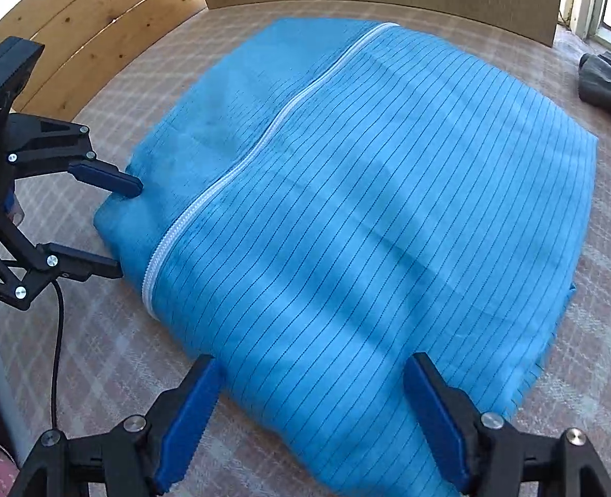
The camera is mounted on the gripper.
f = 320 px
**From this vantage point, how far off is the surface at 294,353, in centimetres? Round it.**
12 cm

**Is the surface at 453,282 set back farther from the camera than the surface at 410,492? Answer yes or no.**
Yes

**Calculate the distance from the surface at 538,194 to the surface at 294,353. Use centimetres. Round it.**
14 cm

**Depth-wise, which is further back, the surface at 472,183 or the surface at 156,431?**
The surface at 472,183

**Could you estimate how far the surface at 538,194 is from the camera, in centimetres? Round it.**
13 cm

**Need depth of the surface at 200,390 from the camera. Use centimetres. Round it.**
9 cm

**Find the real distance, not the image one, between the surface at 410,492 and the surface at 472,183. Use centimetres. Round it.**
14 cm

